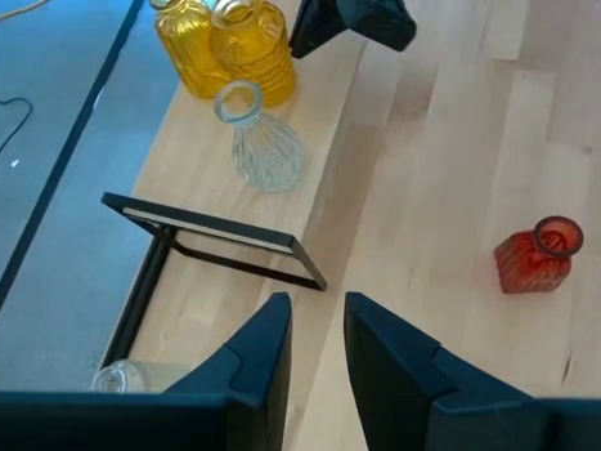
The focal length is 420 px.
Operator: How do I get my jaws over to the yellow vase at <183, 18>? Need all three directions. (Unit: inches)
Robot: 3.8in left, 4.4in up, 12.7in forward.
Operator: Is the red vase at <534, 253> still farther away than 20in along the line the tool tip is pointing?
Robot: No.
Operator: Does the red vase at <534, 253> sit on the left-hand side of the gripper in this picture?
Robot: No.
